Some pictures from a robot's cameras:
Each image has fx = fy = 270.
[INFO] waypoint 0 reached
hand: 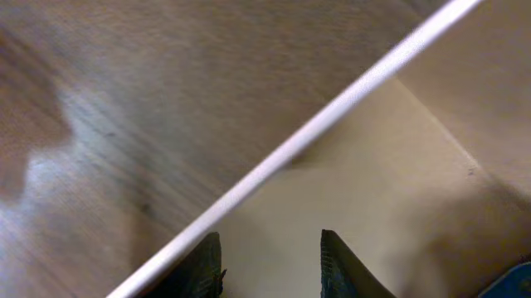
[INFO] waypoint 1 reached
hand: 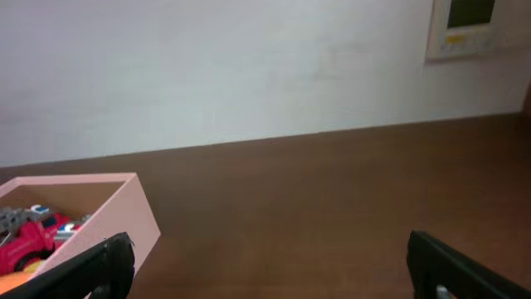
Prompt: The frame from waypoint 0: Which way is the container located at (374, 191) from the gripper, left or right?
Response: right

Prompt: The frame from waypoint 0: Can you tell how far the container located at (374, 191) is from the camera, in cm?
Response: 13.8

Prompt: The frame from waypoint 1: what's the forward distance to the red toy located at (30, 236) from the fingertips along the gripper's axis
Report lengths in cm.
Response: 17.9

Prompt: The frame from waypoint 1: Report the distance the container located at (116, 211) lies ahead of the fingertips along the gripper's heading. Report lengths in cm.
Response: 17.2

